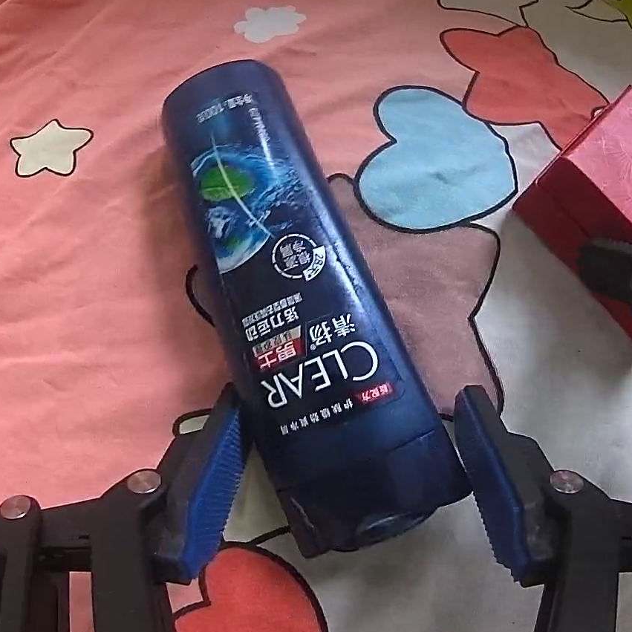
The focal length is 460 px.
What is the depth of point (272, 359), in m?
0.100
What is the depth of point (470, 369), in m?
0.125
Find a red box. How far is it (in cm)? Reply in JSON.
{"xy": [628, 180], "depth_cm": 11.7}
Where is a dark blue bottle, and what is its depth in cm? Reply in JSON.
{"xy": [356, 448], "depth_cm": 9.3}
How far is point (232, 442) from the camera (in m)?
0.096
